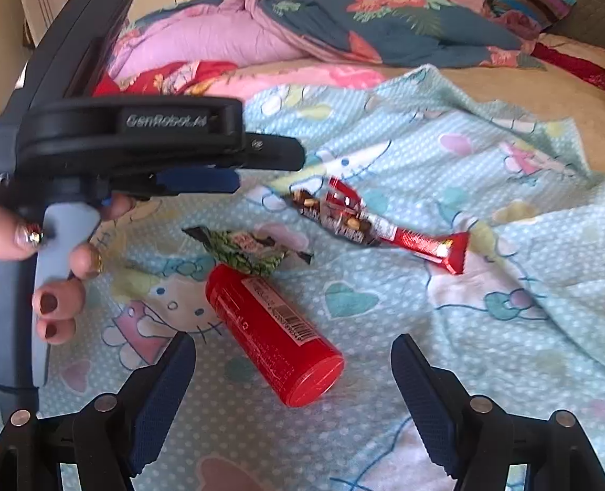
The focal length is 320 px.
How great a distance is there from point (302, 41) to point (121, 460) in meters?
0.953

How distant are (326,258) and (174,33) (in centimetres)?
105.3

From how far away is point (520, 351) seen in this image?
136mm

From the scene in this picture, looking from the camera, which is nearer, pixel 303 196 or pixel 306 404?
pixel 306 404

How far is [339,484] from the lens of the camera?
0.340 ft

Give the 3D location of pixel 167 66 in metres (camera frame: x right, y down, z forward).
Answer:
(-0.262, -0.355, 0.524)

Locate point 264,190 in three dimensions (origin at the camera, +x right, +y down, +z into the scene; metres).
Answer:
(-0.028, -0.041, 0.238)

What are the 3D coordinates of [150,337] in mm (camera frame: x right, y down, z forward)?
(-95, 57, 179)

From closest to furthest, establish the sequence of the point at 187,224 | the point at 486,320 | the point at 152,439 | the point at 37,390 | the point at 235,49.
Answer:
the point at 152,439 < the point at 37,390 < the point at 486,320 < the point at 187,224 < the point at 235,49

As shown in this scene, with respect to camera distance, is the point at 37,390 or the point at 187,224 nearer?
the point at 37,390

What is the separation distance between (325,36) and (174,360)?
86.2 centimetres

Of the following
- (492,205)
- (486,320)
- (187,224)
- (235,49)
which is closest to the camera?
(486,320)

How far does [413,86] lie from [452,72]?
12.59 inches

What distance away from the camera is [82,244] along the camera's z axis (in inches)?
4.35

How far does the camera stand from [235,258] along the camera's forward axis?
0.171 metres

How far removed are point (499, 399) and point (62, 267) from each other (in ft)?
0.665

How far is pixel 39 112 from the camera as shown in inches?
2.59

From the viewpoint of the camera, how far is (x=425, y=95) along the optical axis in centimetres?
37.8

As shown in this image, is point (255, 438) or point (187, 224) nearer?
point (255, 438)

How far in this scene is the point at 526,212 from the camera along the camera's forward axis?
0.195 m

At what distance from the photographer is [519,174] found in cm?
23.3

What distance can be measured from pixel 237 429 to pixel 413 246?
0.145 meters

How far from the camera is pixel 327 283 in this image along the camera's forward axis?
0.633 ft
